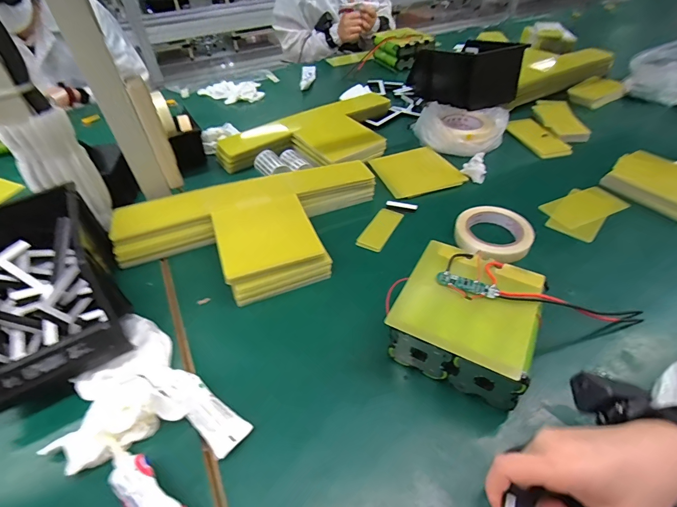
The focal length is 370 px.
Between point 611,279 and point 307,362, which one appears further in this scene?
point 611,279

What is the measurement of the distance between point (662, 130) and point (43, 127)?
120.8 cm

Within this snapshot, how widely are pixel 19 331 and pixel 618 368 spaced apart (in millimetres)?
690

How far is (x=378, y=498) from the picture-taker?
0.331 metres

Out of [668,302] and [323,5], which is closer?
[668,302]

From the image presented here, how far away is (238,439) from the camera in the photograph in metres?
0.361

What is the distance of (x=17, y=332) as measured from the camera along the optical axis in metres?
0.432

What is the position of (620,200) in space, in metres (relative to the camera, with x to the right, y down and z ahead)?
(0.476, -0.090, 0.619)

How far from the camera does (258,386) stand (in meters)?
0.401

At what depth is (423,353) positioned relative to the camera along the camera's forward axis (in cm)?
39.0

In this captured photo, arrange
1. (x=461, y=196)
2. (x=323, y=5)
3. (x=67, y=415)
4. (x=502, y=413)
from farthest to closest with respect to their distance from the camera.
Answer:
(x=323, y=5) > (x=461, y=196) > (x=67, y=415) > (x=502, y=413)

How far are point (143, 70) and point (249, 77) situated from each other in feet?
1.123

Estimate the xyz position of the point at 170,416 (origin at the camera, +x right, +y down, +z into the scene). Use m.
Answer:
(-0.171, 0.166, 0.372)

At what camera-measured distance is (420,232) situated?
61.3 cm

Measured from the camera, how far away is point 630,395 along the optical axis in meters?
0.310

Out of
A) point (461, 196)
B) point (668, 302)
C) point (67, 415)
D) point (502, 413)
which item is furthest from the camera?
point (461, 196)

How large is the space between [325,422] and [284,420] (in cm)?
4.3

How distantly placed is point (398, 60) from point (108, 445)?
1.089 metres

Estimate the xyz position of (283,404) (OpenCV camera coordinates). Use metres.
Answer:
(-0.058, 0.158, 0.386)

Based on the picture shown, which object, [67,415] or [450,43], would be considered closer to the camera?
[67,415]

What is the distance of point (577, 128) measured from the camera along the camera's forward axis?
0.756 metres

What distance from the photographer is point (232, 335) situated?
454 millimetres

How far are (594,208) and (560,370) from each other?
346mm
